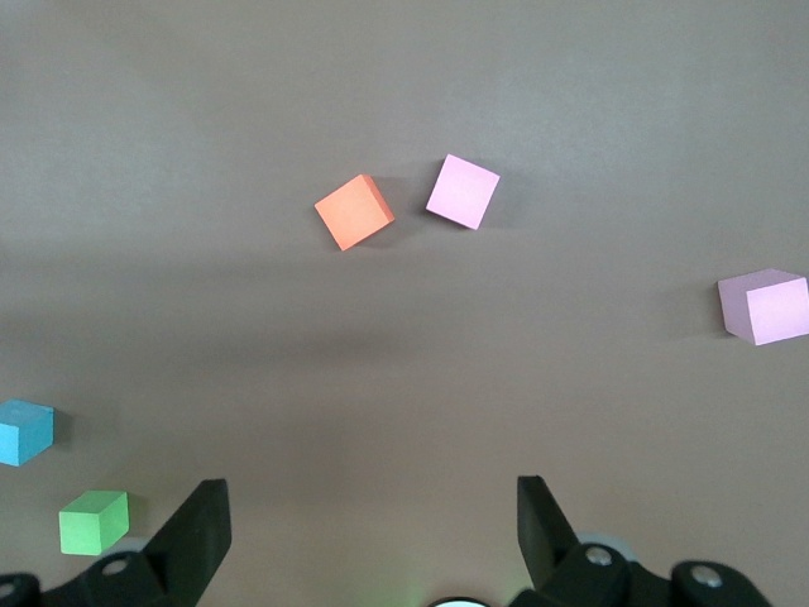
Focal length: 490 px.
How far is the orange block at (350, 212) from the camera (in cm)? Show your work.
Actual span ≈ 6.9 cm
Endpoints: (327, 227), (381, 195)
Span in pixels = √((381 − 327)² + (227 − 195)²) = 63 px
Distance = focal length × actual span / span in pixels = 490 × 6.9 / 63 = 53.7 cm
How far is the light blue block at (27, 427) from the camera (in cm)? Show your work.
Actual span ≈ 7.8 cm
Endpoints: (27, 402), (27, 460)
Span in pixels = 460 − 402 = 58 px
Distance = focal length × actual span / span in pixels = 490 × 7.8 / 58 = 65.9 cm
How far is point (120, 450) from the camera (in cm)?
69.1
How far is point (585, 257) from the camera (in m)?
0.573
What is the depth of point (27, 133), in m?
0.602
